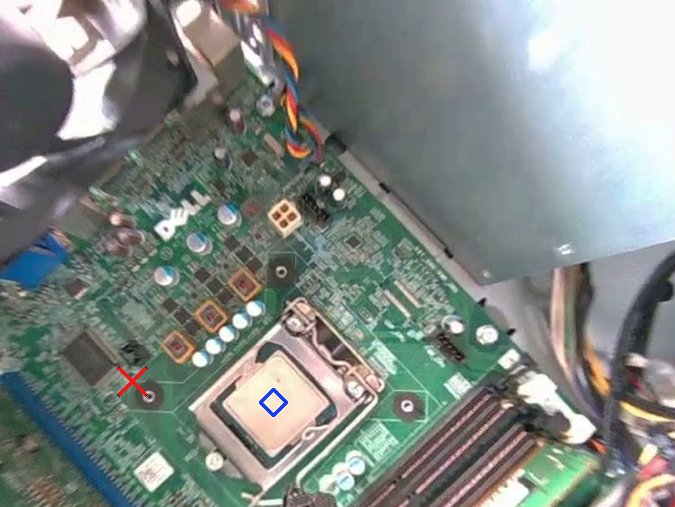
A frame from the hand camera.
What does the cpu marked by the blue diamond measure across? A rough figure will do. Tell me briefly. Just about 33mm.
